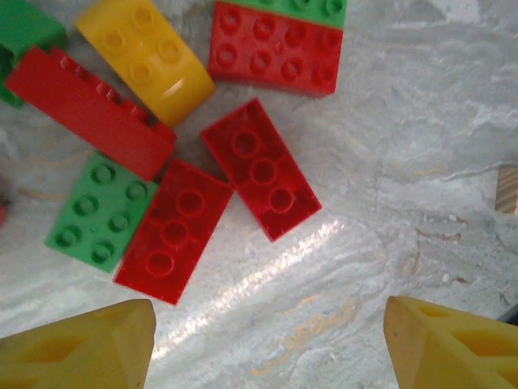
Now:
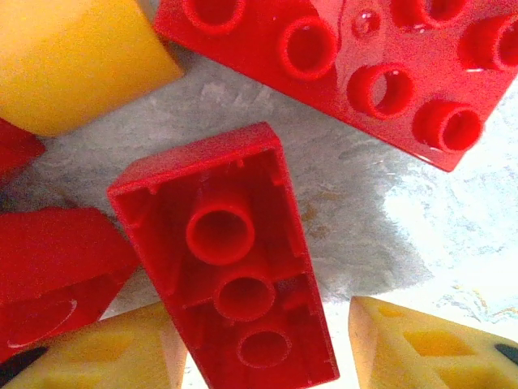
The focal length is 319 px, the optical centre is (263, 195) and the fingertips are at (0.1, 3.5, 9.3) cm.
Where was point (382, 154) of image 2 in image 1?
[310, 104]
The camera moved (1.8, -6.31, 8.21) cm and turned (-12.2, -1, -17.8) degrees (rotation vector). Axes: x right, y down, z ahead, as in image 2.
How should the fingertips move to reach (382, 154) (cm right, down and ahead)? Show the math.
Match in image 1: (310, 104)
Lens distortion: small
Without the rotation = (310, 104) rotated by (12.2, 1, 17.8) degrees = (359, 47)
Disparity in y = 47 - 154 = -107 px
Pixels from centre = 47 - 195 = -148 px
Depth = (focal length * move down - pixels from centre * move ahead) / disparity = (319 * (-6.31) - (-148) * 8.21) / (-107) = (-2012.89 - (-1215.08)) / (-107) = -797.81 / (-107) = 7.5 cm
Right of the camera = (x - centre x) * depth / focal length = (382 - 263) * 7.5 / 319 = 2.8 cm
Down from the camera = (y - centre y) * depth / focal length = (154 - 195) * 7.5 / 319 = -1.0 cm
From the fingertips = (right, down, depth) - fingertips = (2.8, -1.0, 7.5) - (0.1, 3.5, 9.3) = (2.7, -4.5, -1.8) cm
Would closing now pinch that exact spot? no
